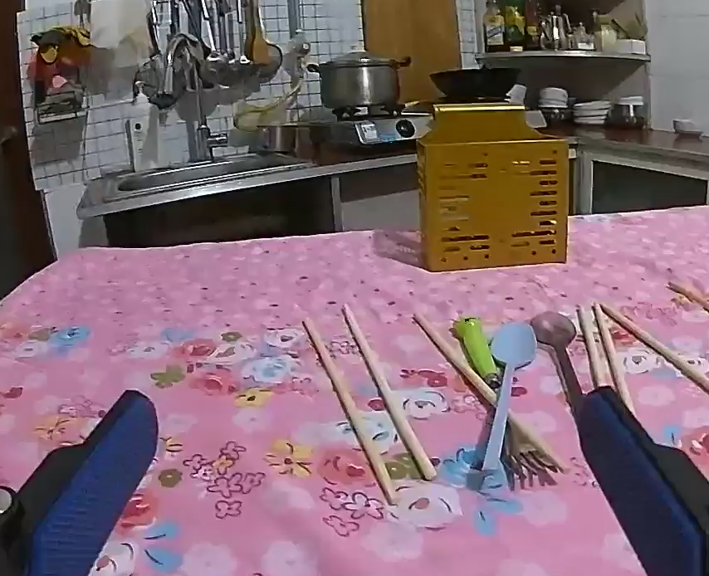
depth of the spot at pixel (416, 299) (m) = 0.457
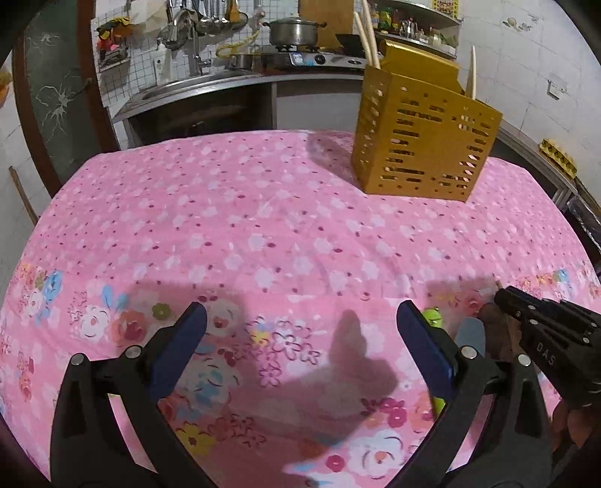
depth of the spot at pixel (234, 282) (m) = 0.161
